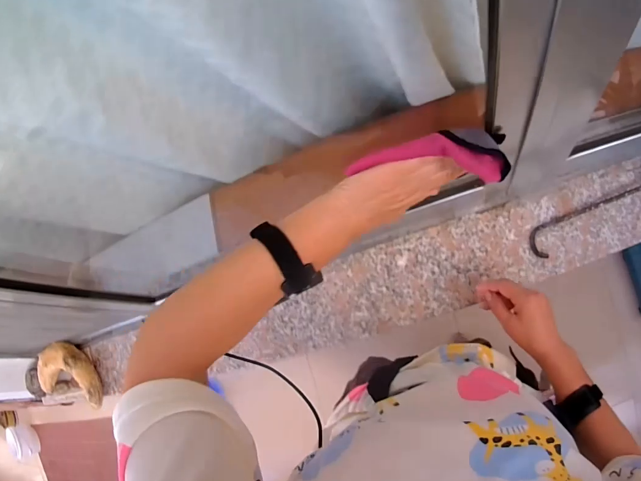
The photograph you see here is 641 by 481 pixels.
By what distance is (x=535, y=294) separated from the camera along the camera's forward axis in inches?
15.98

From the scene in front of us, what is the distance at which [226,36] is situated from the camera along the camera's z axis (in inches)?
15.33

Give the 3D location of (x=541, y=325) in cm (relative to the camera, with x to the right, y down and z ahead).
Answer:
(26.0, 10.1, 38.4)

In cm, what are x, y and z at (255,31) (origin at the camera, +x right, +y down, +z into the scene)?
(-8.8, -25.7, 41.3)

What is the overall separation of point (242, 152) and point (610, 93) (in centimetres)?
66.9

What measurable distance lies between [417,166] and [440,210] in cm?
24.0

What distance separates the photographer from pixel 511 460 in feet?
0.687

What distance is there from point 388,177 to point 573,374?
0.321 m

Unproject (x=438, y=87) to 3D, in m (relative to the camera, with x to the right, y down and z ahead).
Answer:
(0.168, -0.228, 0.505)

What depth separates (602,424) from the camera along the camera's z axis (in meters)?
0.301

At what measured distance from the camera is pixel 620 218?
1.454 ft

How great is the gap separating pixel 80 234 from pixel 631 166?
104.9 cm

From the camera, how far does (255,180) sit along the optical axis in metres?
0.744

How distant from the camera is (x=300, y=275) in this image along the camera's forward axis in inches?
13.29

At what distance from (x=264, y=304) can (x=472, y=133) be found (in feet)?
0.770

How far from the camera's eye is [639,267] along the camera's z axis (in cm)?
95.4

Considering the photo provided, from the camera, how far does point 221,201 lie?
0.713 meters

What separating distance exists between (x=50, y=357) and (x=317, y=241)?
2.789 feet
